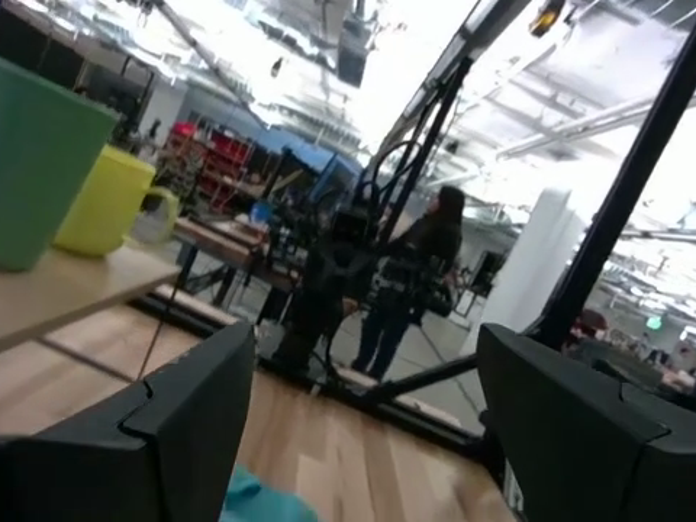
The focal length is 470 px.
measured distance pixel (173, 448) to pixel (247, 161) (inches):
214.1
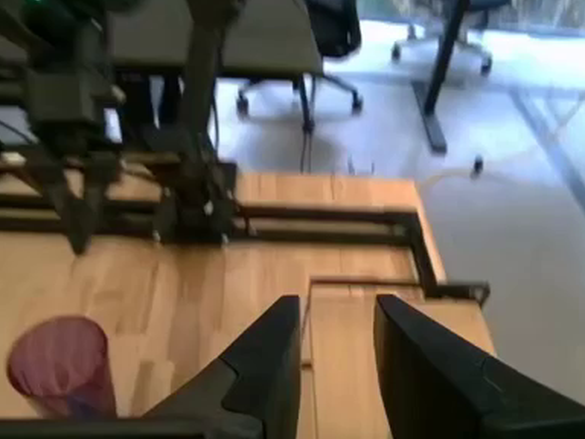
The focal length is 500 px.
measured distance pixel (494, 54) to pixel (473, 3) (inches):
25.7
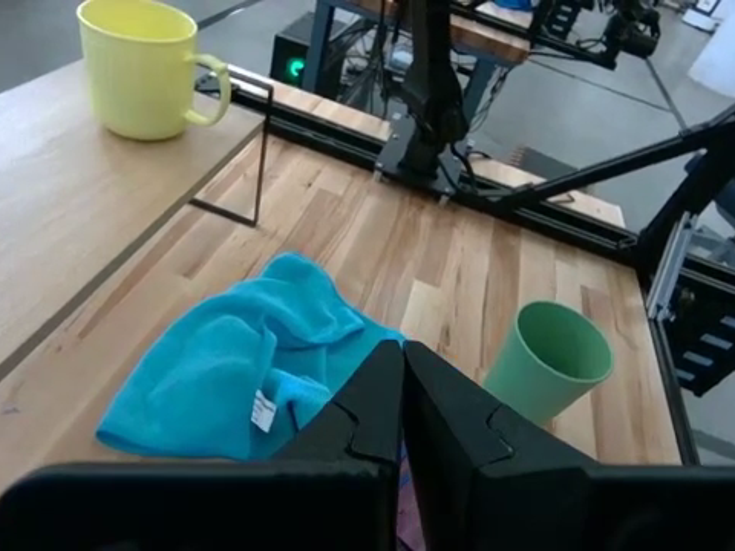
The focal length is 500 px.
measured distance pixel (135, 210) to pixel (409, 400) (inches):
13.1
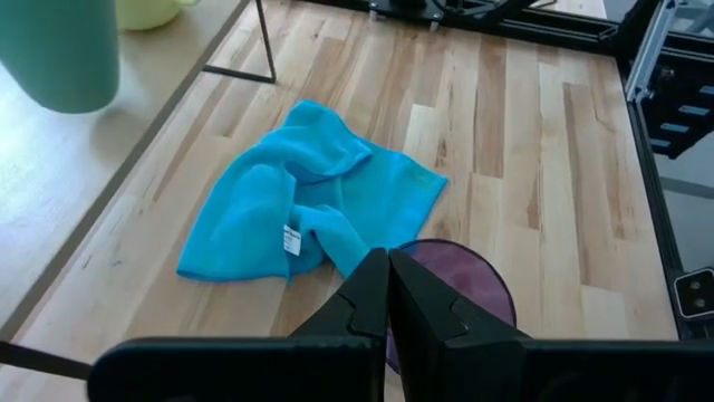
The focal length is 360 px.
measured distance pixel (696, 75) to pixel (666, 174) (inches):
52.1
